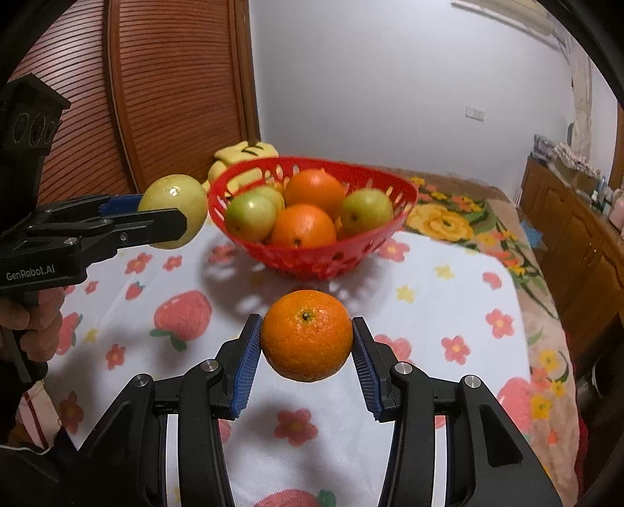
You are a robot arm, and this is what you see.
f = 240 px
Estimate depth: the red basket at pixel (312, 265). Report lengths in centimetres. 21.9 centimetres.
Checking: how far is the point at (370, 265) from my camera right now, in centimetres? 30.5 centimetres.
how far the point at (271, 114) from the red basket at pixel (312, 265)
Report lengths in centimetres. 229.8 centimetres.
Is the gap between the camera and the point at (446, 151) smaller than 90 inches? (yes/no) Yes.
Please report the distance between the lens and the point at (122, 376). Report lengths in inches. 7.1 inches.
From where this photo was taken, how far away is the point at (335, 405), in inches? 6.9 inches.
